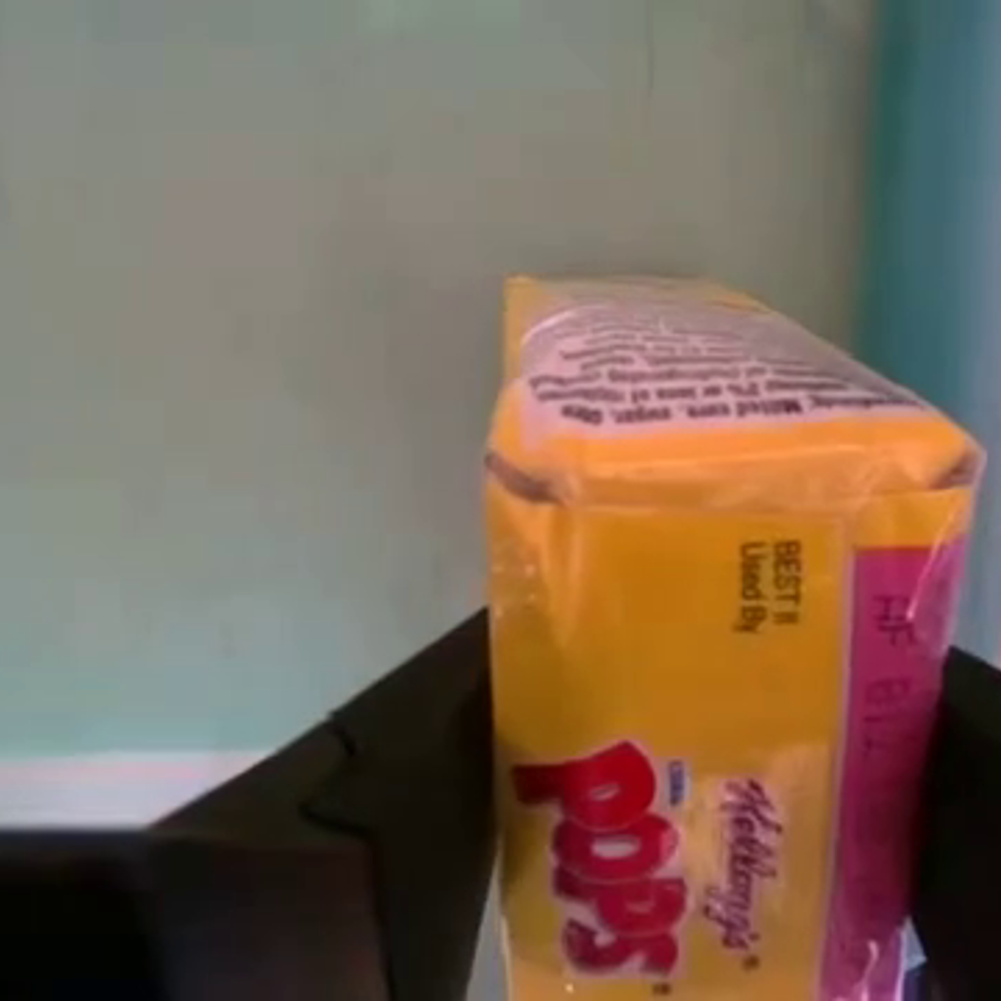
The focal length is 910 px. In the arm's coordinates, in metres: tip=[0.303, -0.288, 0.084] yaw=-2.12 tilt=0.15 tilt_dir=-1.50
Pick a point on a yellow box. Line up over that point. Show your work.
Yellow box: at (690, 640)
Where the gripper would land: (691, 648)
Offset right in the picture: about -0.008 m
Offset up in the picture: about 0.016 m
Picture right, in the arm's axes = (cos(yaw), sin(yaw)) = (cos(-2.12), sin(-2.12)) = (-0.522, -0.853)
Picture up, in the arm's axes = (-sin(yaw), cos(yaw)) = (0.853, -0.522)
Move = offset right * picture right + offset up * picture up = -0.008 * (-0.522, -0.853) + 0.016 * (0.853, -0.522) = (0.018, -0.002) m
Target = tip + move = (0.303, -0.288) + (0.018, -0.002) = (0.321, -0.290) m
Length of the move = sqrt(0.018^2 + (-0.002)^2) = 0.018 m
Lined up before moving (within 0.02 m)? 0.018 < 0.02, so yes
